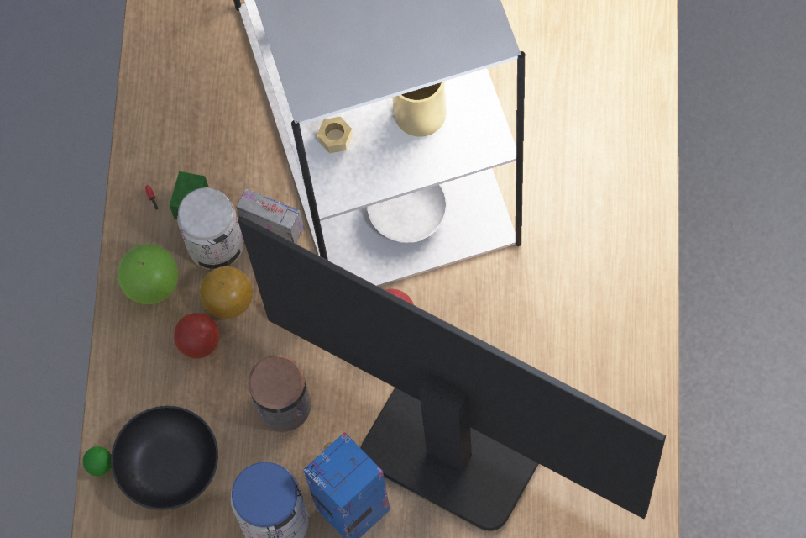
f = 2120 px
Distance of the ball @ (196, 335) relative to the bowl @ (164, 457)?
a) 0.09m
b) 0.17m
b
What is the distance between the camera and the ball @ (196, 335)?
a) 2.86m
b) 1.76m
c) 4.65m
a
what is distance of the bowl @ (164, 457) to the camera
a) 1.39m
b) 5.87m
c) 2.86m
c
